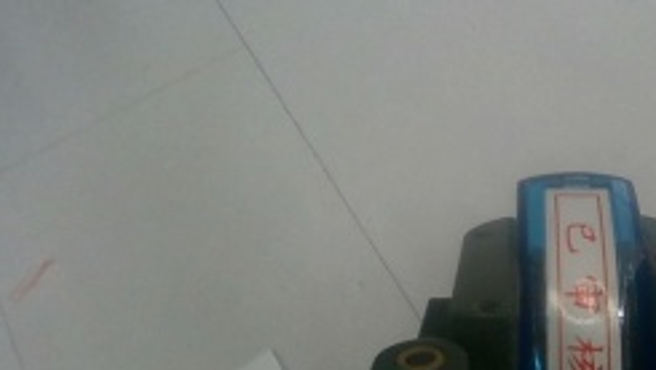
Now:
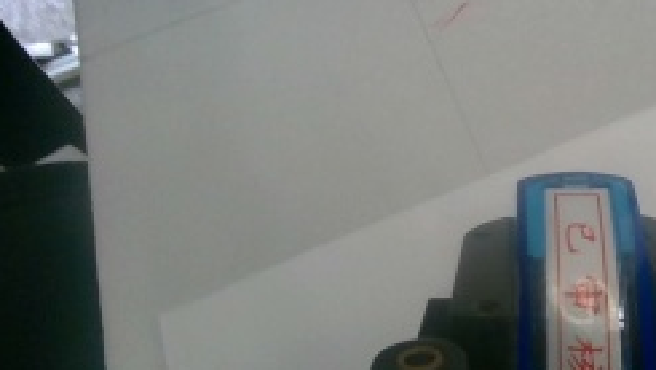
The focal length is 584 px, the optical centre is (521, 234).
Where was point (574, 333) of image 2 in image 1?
moved
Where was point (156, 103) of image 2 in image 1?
out of view
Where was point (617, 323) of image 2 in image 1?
moved
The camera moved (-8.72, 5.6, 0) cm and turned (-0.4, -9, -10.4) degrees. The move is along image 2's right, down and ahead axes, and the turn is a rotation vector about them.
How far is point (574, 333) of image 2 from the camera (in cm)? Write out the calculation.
In image 1: it moved, so can't triangulate
Depth by eye ≈ 7.2 cm
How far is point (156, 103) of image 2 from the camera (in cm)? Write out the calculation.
In image 1: out of view, so can't triangulate
Depth by eye ≈ 17.7 cm
